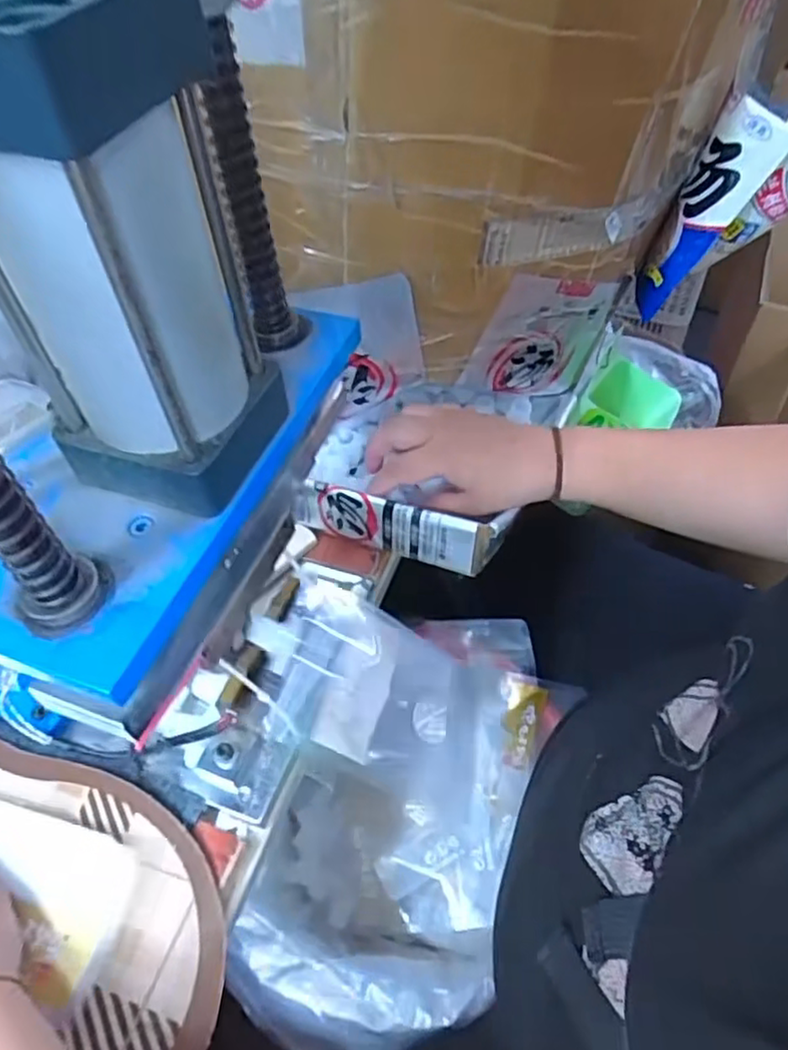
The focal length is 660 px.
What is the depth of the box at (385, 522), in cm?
53.1
